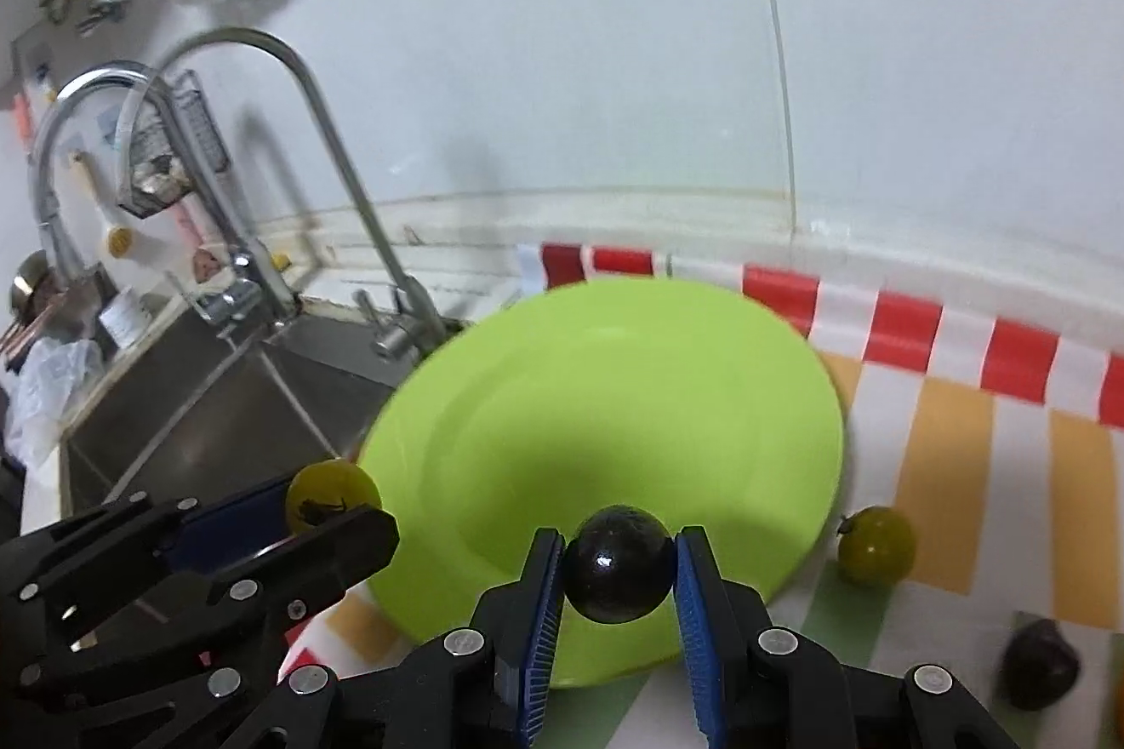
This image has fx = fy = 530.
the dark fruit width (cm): 2.5
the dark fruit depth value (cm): 10.9
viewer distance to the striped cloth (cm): 17.2
